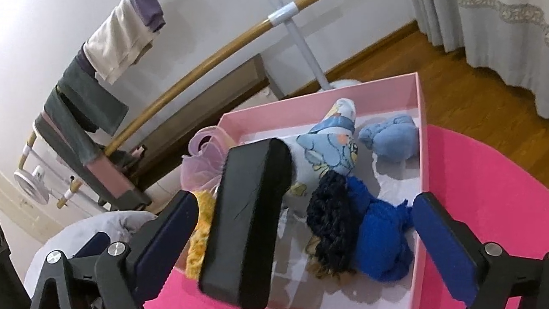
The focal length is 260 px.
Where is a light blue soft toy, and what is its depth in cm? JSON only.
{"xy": [394, 138], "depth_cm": 21.6}
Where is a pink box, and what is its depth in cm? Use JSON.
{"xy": [373, 308], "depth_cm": 15.7}
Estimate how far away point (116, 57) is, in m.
0.92
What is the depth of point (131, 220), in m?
0.60
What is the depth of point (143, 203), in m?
1.31
